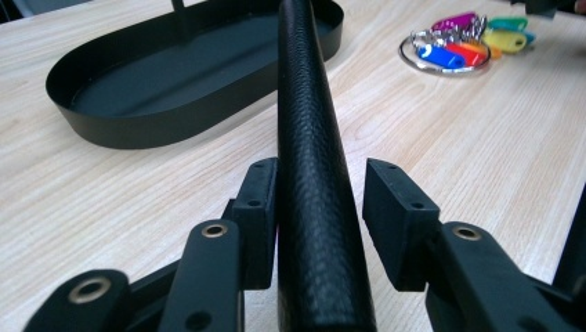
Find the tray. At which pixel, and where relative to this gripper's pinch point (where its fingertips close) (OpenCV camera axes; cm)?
[126, 125], offset (-12.5, -3.6, 9.3)

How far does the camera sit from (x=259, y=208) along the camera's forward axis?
74mm

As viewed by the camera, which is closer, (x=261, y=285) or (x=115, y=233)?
(x=261, y=285)

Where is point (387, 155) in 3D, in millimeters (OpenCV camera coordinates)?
(69, -8, 219)

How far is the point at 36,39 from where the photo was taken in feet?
1.151

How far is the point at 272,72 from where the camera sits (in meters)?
0.259

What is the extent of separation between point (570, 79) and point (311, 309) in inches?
14.12

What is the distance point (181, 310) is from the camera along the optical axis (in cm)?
4.8

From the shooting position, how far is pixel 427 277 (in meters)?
0.074

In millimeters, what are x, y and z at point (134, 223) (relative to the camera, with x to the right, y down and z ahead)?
(-97, 35, 182)

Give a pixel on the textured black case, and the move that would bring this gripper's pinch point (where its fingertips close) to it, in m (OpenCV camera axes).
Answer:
[311,172], offset (-0.004, -0.006, -0.022)

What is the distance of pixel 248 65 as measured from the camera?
305mm

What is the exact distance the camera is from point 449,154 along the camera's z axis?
0.219 m

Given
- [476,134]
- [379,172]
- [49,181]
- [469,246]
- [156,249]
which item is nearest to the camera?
[469,246]

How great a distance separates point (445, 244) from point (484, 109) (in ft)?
0.774

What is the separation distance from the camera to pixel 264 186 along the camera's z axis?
8.5 centimetres

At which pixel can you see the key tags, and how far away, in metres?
(460, 46), 0.311 metres

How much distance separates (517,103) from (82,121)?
34.9cm

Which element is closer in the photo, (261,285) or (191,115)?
(261,285)

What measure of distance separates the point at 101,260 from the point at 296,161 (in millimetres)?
140
